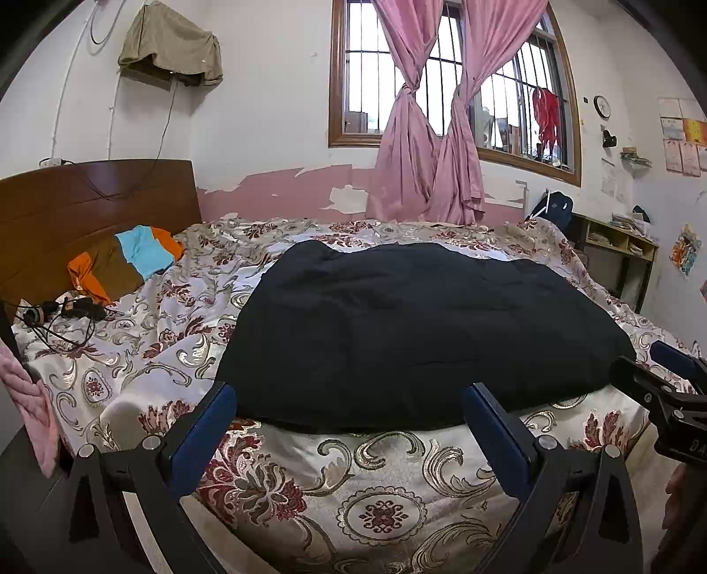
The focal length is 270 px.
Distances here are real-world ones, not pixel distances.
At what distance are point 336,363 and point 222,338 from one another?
7.49 inches

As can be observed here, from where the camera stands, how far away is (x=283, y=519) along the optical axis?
18.6cm

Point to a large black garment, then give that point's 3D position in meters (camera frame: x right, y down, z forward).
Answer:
(411, 331), at (0.065, 0.026, 0.281)

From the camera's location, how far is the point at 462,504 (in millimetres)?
206

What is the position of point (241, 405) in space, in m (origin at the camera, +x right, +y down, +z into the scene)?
(-0.115, 0.104, 0.262)

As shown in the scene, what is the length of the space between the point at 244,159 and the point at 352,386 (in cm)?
163.2

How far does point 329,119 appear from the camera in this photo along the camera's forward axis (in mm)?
1308

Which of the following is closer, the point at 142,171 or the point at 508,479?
the point at 508,479

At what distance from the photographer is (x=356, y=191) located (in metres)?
1.490

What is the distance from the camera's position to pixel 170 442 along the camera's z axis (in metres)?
0.063

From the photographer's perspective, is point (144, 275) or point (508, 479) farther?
point (144, 275)

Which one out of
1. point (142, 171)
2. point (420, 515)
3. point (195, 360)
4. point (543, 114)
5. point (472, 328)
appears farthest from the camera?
point (543, 114)

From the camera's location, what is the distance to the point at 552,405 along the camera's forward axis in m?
0.259

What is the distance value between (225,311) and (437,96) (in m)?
1.705

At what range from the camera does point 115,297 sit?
1.981 ft

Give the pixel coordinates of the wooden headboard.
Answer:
(89,208)

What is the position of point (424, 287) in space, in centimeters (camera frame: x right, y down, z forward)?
(9.3, -2.4, 33.1)

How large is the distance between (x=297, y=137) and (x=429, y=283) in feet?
4.792

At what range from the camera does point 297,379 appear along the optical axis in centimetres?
27.2

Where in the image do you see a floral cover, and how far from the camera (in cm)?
(371, 490), 21.8 cm
